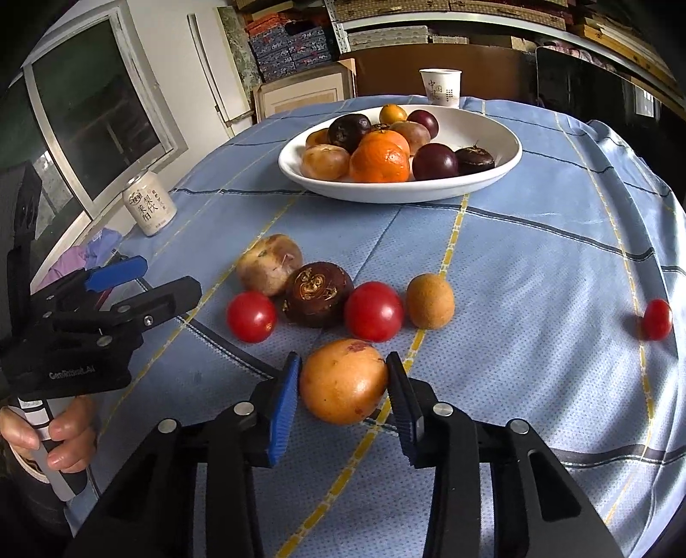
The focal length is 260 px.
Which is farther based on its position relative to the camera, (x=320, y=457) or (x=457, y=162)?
(x=457, y=162)

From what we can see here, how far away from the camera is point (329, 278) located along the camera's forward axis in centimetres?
14.6

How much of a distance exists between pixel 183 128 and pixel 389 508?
158.1cm

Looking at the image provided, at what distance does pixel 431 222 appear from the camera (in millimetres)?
186

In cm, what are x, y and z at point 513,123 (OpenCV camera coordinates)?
(28.1, -28.1, 30.4)

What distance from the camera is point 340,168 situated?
0.220m

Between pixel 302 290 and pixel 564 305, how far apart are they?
0.160m

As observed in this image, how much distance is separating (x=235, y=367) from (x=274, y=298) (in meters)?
0.051

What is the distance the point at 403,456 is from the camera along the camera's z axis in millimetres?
99

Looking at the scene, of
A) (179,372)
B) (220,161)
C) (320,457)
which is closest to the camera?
(320,457)

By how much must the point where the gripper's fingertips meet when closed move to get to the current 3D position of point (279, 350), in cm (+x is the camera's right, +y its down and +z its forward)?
(-3.9, -0.3, 1.9)

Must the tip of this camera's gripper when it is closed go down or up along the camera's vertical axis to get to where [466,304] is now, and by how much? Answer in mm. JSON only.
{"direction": "up", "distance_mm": 30}

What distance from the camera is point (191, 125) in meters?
1.024

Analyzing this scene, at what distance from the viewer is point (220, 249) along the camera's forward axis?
0.231 meters

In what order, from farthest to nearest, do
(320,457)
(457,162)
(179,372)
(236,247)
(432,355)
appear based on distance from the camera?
1. (236,247)
2. (457,162)
3. (179,372)
4. (432,355)
5. (320,457)

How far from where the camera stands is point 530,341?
4.54 inches

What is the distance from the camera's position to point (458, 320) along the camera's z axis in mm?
135

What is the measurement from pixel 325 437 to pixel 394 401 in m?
0.042

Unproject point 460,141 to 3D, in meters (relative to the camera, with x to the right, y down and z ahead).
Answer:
(0.140, -0.184, 0.260)

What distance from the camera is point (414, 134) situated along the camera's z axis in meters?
0.218

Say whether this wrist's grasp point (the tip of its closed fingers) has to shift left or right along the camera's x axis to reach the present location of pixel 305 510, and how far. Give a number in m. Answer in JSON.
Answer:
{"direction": "left", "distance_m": 0.019}

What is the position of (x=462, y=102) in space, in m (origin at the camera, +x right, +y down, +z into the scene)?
(0.230, -0.370, 0.378)

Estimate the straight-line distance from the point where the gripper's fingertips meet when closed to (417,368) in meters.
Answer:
0.035

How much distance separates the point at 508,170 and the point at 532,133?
0.822 ft

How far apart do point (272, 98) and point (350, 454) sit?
1.653 meters

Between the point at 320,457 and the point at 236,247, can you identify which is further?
the point at 236,247

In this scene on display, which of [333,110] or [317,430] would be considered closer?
[317,430]
